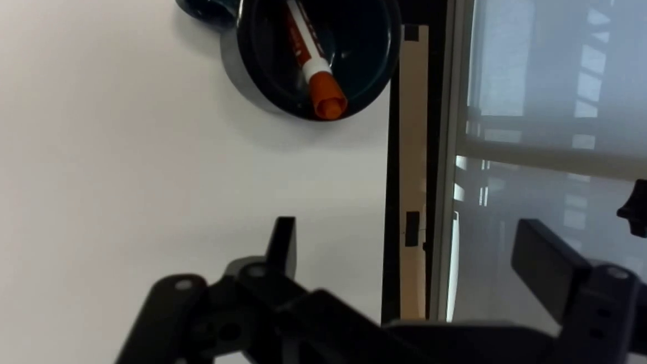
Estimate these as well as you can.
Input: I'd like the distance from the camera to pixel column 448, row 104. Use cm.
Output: Around 123.9cm.
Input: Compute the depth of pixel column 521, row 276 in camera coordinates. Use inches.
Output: Looks like 6.0in.
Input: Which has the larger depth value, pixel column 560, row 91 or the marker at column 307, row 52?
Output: It would be pixel column 560, row 91.
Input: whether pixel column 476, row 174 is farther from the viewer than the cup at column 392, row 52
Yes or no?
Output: yes
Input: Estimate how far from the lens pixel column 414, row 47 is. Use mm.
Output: About 1157mm from the camera.
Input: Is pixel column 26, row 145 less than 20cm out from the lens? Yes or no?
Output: no
